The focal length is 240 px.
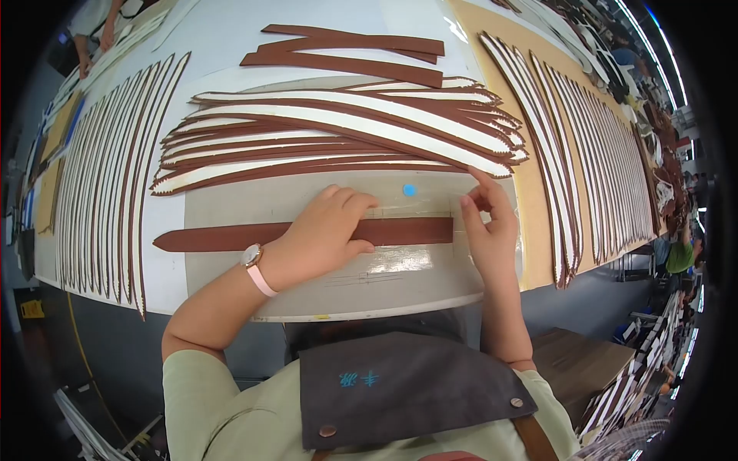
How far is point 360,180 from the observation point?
32.0 centimetres

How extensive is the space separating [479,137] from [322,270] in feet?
0.936

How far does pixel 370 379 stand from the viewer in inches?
7.94

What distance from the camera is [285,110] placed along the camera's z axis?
26.8 centimetres

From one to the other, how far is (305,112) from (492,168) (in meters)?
0.291

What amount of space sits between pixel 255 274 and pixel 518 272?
39.5 cm

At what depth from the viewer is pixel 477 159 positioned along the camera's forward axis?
0.315 m

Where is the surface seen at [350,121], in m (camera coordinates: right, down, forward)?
(-0.015, -0.147, 0.278)

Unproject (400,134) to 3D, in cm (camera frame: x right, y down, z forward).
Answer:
(4.9, -13.5, 29.0)

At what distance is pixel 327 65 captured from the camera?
31.8 centimetres

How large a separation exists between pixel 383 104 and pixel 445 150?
107mm

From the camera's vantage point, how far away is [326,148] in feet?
0.968

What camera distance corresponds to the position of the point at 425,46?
332 millimetres

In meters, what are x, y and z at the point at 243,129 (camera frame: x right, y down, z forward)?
(-0.159, -0.142, 0.264)

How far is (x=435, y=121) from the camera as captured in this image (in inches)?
11.31

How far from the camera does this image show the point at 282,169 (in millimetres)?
298

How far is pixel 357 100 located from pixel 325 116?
0.049 m

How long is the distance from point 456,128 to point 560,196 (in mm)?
274
